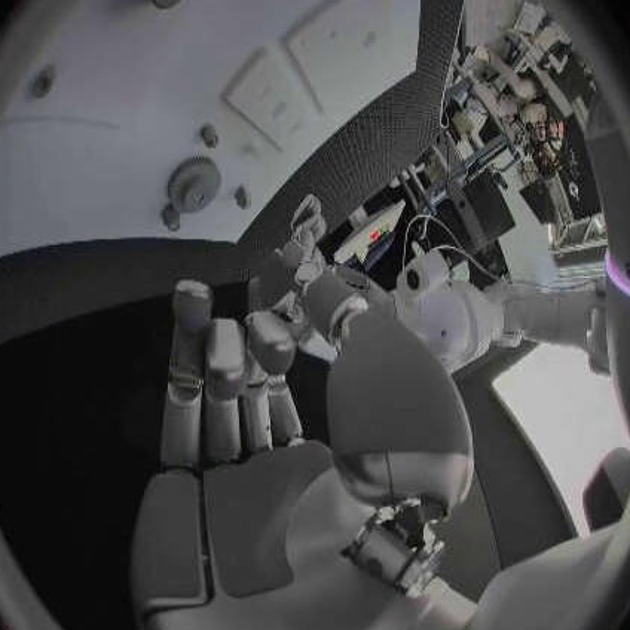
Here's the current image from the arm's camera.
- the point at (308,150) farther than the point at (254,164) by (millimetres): 39
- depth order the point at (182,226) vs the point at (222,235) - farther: point at (222,235)
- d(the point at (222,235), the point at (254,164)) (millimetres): 124
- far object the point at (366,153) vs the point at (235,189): point at (366,153)
